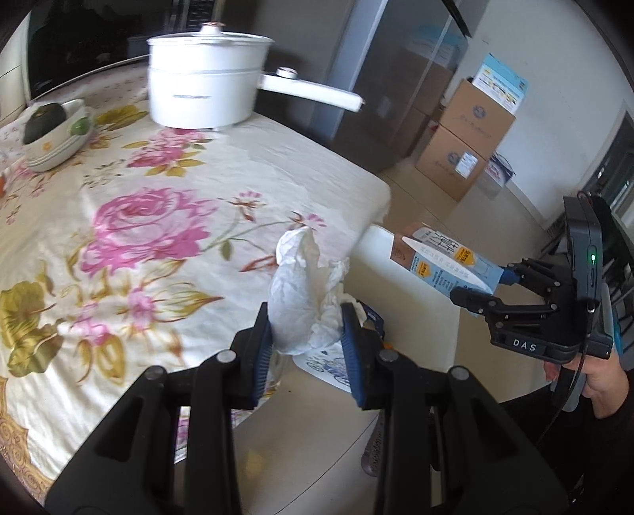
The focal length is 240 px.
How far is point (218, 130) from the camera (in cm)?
38.1
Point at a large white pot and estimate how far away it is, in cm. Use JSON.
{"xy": [205, 75], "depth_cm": 27.8}
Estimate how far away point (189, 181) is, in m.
0.286
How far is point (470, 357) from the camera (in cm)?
58.5
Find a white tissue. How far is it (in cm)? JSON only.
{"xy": [307, 294], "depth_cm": 10.9}
